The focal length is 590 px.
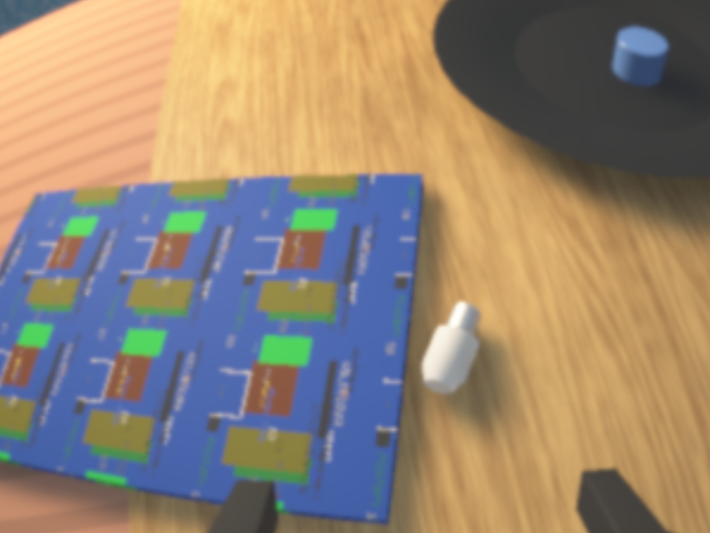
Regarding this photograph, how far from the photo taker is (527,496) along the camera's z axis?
19.1 cm

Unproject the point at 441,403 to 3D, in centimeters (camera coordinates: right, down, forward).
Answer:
(3.3, 5.2, 21.7)

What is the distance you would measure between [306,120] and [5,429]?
226mm

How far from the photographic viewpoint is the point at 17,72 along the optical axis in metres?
0.45

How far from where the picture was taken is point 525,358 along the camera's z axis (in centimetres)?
22.2

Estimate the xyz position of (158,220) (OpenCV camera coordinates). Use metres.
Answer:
(-0.100, -0.025, 0.287)

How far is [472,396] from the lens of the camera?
217 mm

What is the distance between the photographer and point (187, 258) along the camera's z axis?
268 mm

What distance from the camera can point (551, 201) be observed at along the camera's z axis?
0.869 ft

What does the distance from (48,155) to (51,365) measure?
0.588 feet

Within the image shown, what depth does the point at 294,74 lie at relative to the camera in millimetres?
354

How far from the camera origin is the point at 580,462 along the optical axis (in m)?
0.19
